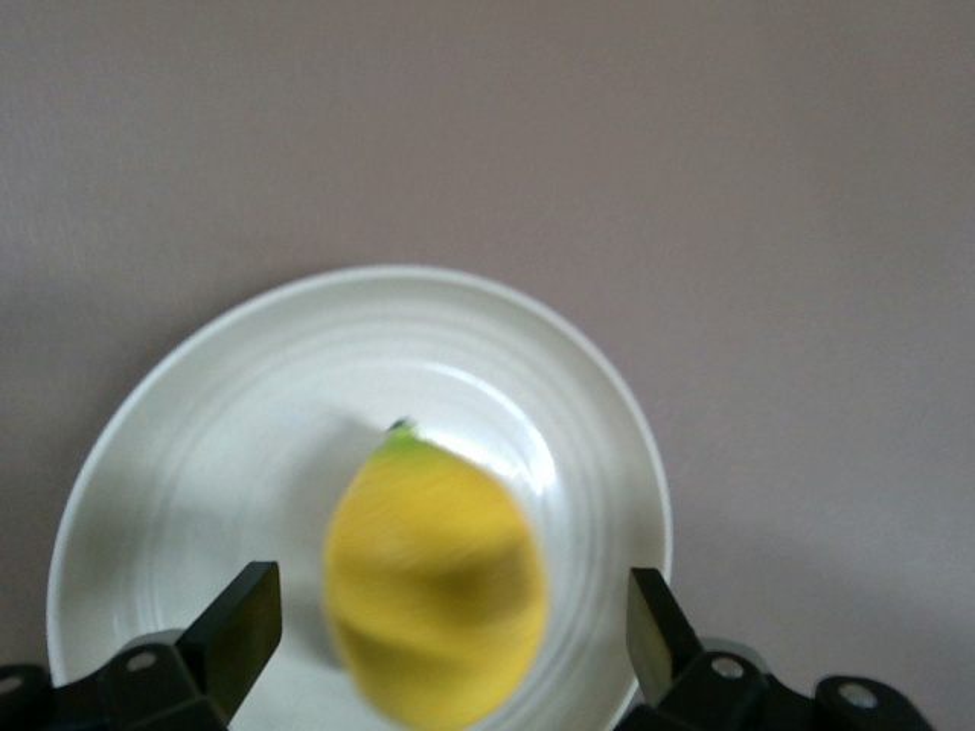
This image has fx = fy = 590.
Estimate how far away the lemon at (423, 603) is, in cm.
18.1
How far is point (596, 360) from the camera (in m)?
0.22
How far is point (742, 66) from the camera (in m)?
0.26
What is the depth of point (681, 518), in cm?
25.9
